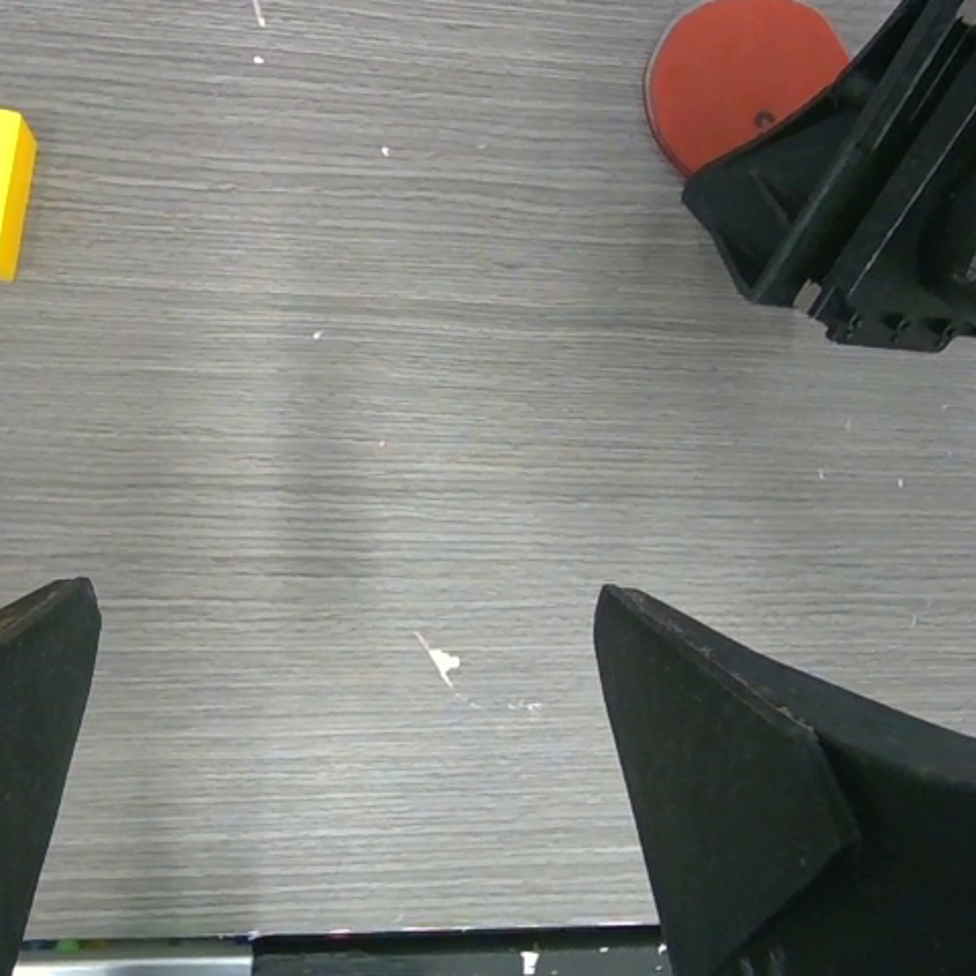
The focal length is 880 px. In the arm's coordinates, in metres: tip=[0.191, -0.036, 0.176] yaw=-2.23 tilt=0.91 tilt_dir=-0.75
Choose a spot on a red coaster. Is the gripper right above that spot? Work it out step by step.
Red coaster: pixel (751, 55)
Spot straight below the gripper: (291, 557)
Gap right in the image ≈ 0.177 m
Gap up in the image ≈ 0.195 m
Image right, in the arm's axes = (cos(yaw), sin(yaw)) = (cos(-2.23), sin(-2.23)) = (-0.612, -0.790)
Image up, in the arm's axes = (-sin(yaw), cos(yaw)) = (0.790, -0.612)
Move = gap right × image right + gap up × image up = 0.177 × (-0.612, -0.790) + 0.195 × (0.790, -0.612) = (0.046, -0.259) m
Goal = tip + move = (0.191, -0.036) + (0.046, -0.259) = (0.237, -0.295) m
Distance to move = √(0.046² + (-0.259)²) = 0.263 m
Lined up (within 0.02 m)? 0.263 ≥ 0.02, so no
